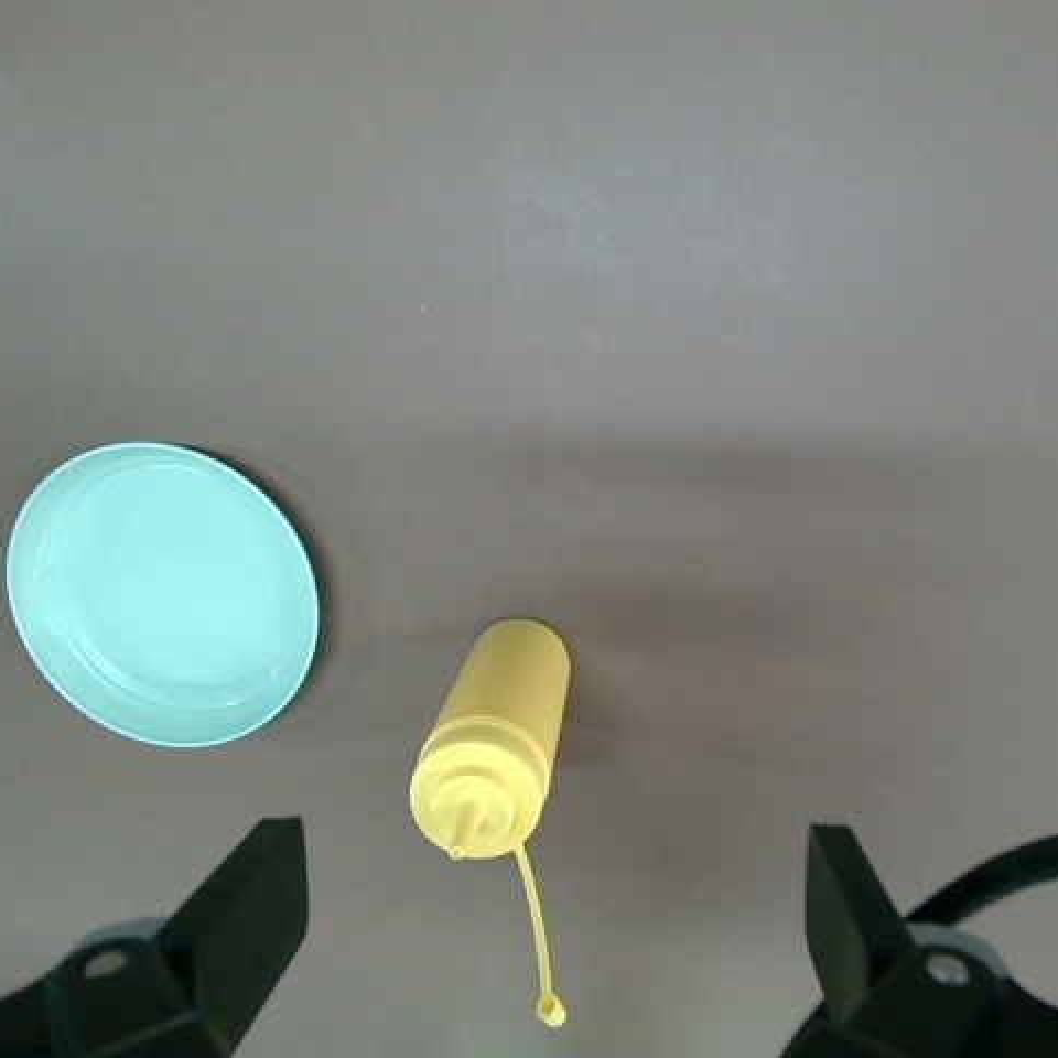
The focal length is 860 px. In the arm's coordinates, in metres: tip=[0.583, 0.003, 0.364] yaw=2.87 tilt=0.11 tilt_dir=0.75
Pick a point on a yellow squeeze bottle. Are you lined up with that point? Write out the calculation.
Yellow squeeze bottle: pixel (497, 739)
Going straight down, the gripper lands at: (632, 503)
Error right in the picture: about -0.057 m
Error up in the picture: about -0.083 m
Picture right, in the arm's axes = (cos(yaw), sin(yaw)) = (cos(2.87), sin(2.87)) = (-0.963, 0.268)
Picture up, in the arm's axes = (-sin(yaw), cos(yaw)) = (-0.268, -0.963)
Move = error right * picture right + error up * picture up = -0.057 * (-0.963, 0.268) + (-0.083) * (-0.268, -0.963) = (0.077, 0.065) m
New position = tip + move = (0.583, 0.003) + (0.077, 0.065) = (0.660, 0.068) m
Distance to move = sqrt(0.077^2 + 0.065^2) = 0.101 m
Lined up (within 0.02 m)? 0.101 >= 0.02, so no
